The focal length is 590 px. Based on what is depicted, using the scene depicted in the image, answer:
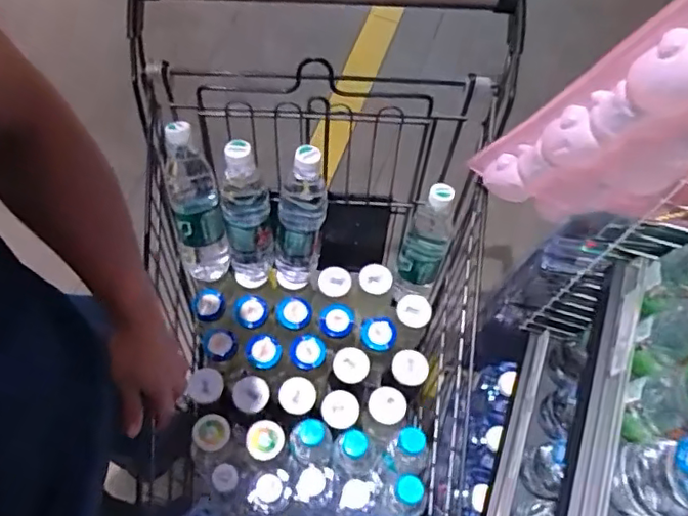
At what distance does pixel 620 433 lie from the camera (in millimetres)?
562

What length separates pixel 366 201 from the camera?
80.8 cm

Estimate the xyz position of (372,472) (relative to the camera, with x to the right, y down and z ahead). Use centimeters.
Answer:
(3.6, 27.7, 75.8)

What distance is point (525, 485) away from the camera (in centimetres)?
78.8

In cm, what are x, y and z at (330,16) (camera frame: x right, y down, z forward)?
(-3.2, -53.9, 130.8)

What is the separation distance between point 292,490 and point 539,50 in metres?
1.68

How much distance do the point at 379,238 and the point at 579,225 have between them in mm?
283

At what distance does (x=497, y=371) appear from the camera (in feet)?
3.20

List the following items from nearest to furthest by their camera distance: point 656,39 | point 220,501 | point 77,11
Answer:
point 656,39 < point 220,501 < point 77,11

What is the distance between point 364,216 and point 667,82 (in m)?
0.43

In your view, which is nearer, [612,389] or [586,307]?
[612,389]

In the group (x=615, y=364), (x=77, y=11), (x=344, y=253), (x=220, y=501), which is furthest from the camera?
(x=77, y=11)

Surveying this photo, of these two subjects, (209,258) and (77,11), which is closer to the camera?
(209,258)

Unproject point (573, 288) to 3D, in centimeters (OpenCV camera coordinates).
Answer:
(28.3, 3.7, 74.1)

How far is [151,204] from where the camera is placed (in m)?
0.68

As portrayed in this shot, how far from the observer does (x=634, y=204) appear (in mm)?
644

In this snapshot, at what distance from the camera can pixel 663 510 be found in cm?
48.9

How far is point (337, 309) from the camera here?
0.83m

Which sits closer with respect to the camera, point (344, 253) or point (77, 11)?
point (344, 253)

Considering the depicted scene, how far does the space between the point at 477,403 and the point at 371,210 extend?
38.9 centimetres

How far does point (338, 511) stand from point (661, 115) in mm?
539

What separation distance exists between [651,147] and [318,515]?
53.4 cm

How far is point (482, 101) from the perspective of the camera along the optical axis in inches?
28.19
